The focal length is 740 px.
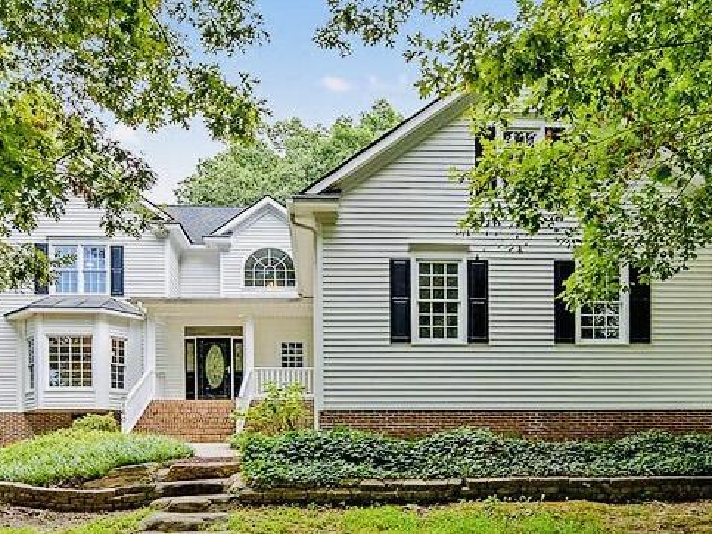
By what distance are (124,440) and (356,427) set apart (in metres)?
3.86

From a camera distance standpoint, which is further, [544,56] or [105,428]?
[105,428]

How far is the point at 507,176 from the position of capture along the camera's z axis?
7960 mm

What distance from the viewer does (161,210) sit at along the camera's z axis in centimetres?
1770

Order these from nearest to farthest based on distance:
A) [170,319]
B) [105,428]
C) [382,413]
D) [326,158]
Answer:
[382,413]
[105,428]
[170,319]
[326,158]

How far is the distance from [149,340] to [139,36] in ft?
46.5

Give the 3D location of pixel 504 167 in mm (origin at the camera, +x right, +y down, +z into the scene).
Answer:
(1603, -1069, 7938)

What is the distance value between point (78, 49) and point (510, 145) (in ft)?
14.8

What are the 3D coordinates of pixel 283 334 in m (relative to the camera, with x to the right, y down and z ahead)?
(-1.98, 1.85, 20.54)

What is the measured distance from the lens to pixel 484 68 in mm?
5911

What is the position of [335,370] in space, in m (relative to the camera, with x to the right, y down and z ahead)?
(-0.32, 1.65, 11.83)

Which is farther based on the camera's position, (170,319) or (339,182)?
(170,319)

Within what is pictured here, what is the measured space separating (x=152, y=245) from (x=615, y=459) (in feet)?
46.7

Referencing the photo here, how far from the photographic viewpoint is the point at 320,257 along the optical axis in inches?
470

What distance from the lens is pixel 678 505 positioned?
737 cm

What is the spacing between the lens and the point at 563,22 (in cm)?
622

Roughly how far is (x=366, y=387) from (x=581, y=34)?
21.7 feet

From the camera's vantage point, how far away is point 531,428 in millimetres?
11887

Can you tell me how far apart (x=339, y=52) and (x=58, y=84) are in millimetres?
2894

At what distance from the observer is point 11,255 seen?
30.4ft

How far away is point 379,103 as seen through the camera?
3898 cm

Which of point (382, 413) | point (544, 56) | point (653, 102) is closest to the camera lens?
point (544, 56)

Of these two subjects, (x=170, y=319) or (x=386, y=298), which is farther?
(x=170, y=319)
